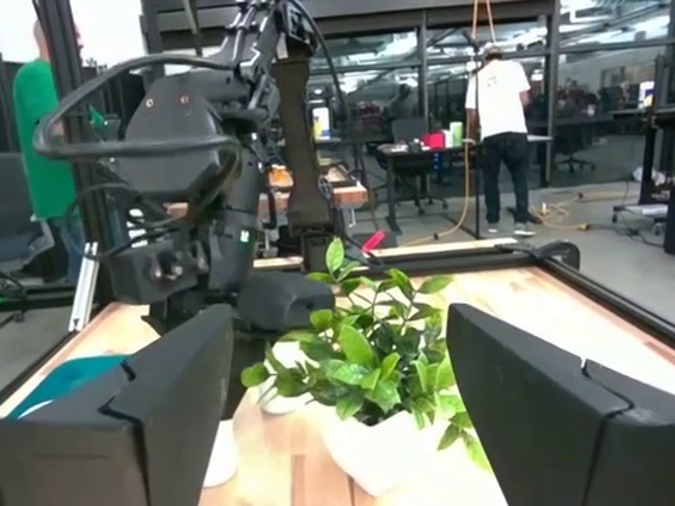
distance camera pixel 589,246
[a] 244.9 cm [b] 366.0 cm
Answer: b
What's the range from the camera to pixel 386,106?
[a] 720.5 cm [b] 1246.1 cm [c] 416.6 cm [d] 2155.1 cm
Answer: c
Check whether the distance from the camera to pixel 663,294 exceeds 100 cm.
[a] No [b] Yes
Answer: b
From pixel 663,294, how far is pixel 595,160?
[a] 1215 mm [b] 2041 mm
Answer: b
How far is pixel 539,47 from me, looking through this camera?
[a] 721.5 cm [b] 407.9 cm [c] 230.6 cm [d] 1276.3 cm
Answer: b
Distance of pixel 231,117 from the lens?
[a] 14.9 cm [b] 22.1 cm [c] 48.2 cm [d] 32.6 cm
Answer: d
